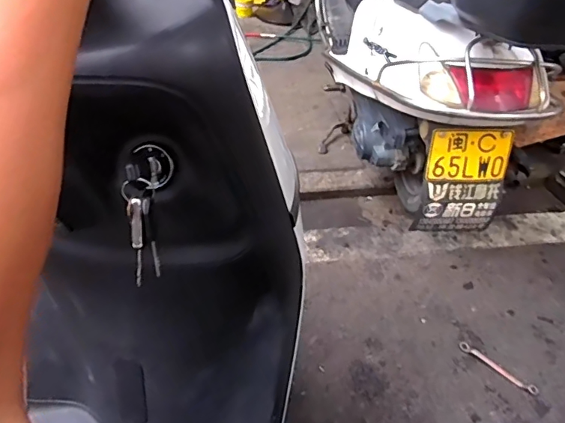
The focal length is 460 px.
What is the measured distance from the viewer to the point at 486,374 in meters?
1.08

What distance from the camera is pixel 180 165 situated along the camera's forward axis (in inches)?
15.33

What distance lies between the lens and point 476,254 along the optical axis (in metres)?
1.39

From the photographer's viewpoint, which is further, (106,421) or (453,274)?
(453,274)

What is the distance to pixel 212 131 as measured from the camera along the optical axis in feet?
1.11

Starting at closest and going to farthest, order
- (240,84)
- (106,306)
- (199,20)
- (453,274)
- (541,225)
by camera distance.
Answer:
(199,20) → (240,84) → (106,306) → (453,274) → (541,225)

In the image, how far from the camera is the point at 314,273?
133.2 centimetres

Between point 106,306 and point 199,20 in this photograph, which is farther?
point 106,306

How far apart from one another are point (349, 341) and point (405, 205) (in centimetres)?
52.7

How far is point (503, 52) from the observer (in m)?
1.01

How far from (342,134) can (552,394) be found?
1.10 meters

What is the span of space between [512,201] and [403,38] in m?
0.80

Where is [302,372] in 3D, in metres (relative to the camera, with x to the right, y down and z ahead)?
(0.046, 0.360, 1.070)

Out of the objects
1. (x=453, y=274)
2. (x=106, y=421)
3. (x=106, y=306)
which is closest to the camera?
(x=106, y=306)

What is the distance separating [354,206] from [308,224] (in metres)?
0.19

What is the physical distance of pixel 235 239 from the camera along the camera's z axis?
1.483 ft

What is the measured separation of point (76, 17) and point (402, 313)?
1150 millimetres

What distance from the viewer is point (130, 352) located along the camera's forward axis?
57.7cm

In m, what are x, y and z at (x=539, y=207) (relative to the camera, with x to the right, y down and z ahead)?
(0.896, -0.014, 1.579)

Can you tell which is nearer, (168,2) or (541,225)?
(168,2)

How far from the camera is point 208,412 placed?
2.031 feet

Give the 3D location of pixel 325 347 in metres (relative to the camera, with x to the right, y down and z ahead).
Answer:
(0.105, 0.324, 1.134)

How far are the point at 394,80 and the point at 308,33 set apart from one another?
168.0 centimetres
